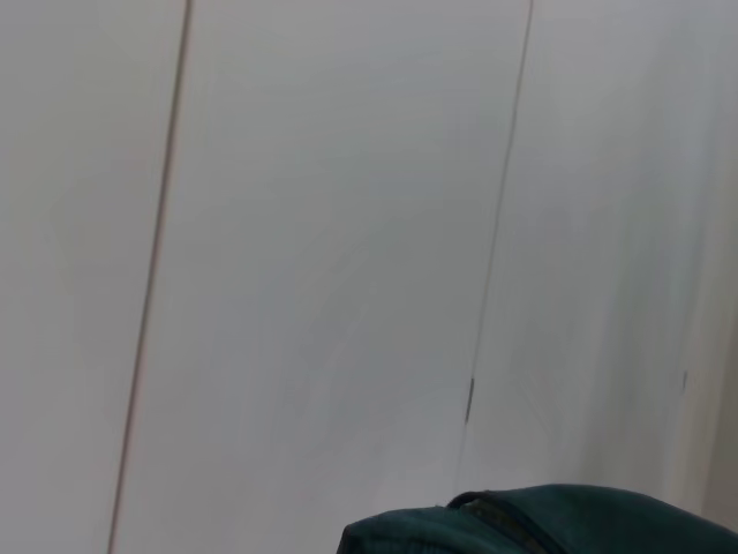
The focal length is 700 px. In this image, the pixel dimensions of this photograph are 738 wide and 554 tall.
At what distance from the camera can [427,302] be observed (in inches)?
23.80

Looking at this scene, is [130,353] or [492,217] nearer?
[130,353]

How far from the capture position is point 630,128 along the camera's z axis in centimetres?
89.1

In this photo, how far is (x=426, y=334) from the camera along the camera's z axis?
0.61 m

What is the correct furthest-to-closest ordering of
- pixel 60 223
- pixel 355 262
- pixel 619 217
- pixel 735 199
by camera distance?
pixel 735 199
pixel 619 217
pixel 355 262
pixel 60 223

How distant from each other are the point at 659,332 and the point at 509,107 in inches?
23.39

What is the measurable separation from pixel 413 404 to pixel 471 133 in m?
0.24

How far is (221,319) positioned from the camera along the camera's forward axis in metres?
0.43

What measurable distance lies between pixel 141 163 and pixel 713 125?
1.06m

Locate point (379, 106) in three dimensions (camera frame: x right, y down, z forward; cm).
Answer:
(1.3, -12.8, 52.0)

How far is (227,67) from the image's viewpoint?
0.41 m

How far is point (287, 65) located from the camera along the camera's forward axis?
0.45 m

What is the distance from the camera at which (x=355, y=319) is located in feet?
1.75

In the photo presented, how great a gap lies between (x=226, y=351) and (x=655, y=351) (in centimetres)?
85.4

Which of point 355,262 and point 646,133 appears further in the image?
point 646,133

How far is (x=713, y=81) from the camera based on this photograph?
1.13 m

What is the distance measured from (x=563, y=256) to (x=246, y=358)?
1.521ft

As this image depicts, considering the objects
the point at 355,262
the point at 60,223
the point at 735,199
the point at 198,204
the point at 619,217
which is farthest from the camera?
the point at 735,199

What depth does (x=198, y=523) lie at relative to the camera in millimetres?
447

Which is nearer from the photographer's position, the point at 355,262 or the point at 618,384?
the point at 355,262

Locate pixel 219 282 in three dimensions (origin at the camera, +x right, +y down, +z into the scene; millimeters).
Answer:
(-87, 1, 430)

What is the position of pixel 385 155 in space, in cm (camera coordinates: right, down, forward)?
(1.8, -9.5, 53.3)

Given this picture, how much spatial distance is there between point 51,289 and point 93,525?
13.6 centimetres
